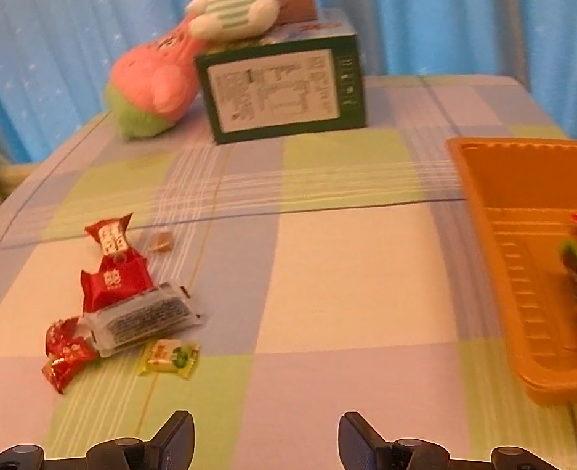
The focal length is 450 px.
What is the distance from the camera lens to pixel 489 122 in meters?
0.571

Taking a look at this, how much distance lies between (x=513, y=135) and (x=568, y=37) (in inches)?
14.76

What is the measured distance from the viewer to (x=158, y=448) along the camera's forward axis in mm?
92

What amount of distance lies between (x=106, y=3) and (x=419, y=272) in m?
0.948

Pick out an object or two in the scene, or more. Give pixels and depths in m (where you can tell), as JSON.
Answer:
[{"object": "pink plush", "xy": [150, 89], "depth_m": 0.619}, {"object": "yellow-green candy", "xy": [169, 358], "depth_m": 0.319}, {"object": "clear printed packet", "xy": [143, 317]}, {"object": "green box", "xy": [285, 90], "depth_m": 0.565}, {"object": "red pillow pack", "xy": [112, 284], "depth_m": 0.373}]

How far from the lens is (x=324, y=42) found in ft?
1.733

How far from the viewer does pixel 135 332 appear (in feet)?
1.067

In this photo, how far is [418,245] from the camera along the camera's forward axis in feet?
1.293

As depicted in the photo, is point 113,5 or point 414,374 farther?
point 113,5

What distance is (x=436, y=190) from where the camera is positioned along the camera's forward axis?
452 mm

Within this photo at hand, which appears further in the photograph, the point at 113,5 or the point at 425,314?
the point at 113,5

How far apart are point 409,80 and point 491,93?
0.454ft

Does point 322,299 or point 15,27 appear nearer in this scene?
point 322,299

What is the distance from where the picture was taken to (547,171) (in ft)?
1.288

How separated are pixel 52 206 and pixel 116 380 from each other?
13.55 inches

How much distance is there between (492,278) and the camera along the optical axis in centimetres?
26.4

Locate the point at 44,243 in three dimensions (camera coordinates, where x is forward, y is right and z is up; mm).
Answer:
(498, -288, -1)

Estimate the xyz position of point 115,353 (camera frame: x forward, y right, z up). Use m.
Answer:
(0.320, -0.129, -0.085)
